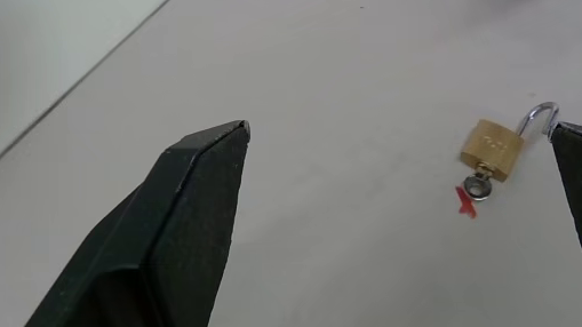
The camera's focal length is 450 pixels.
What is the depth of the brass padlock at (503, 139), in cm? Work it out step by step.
Physical size ≈ 2.3 cm
Opposite edges: (484, 120), (518, 155)
Size in the image = √((518 - 484)² + (155 - 120)²) = 49 px
Distance = focal length × physical size / size in the image = 450 × 2.3 / 49 = 21.1 cm
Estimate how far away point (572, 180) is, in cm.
9.4
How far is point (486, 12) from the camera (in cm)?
27.7
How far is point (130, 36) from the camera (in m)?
0.269
